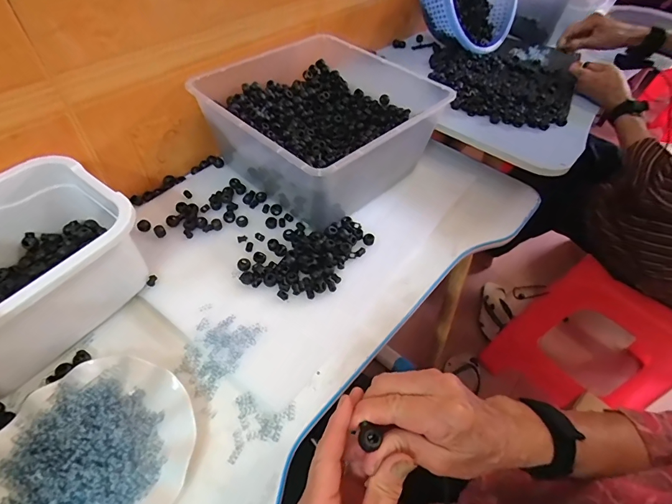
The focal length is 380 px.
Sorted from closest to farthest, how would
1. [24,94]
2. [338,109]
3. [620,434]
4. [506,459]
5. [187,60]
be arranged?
[506,459]
[620,434]
[24,94]
[187,60]
[338,109]

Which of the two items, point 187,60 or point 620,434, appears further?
point 187,60

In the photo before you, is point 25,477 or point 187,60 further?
point 187,60

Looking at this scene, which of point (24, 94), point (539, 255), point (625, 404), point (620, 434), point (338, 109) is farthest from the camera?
point (539, 255)

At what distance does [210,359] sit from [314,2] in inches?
26.64

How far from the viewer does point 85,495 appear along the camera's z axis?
32.8cm

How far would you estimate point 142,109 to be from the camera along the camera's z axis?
540 millimetres

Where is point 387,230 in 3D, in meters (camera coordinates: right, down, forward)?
(0.078, -0.033, 0.573)

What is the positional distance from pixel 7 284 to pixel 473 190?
701 mm

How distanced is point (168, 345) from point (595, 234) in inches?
33.51

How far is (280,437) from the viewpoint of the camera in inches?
15.40

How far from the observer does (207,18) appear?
0.562 metres

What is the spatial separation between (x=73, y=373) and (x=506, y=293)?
4.127 feet

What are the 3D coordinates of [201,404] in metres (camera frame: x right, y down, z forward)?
(-0.146, 0.165, 0.407)

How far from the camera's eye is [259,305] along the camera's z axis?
0.475 meters

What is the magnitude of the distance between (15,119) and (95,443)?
381 mm

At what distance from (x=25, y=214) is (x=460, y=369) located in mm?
1073

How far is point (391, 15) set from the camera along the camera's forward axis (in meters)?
0.929

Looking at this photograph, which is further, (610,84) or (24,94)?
(610,84)

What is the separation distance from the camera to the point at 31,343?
0.405 meters

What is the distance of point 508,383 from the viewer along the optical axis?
40.77 inches

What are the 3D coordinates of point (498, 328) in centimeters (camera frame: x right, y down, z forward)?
(50.9, 24.1, 117.9)

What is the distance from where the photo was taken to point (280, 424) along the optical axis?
0.399 m
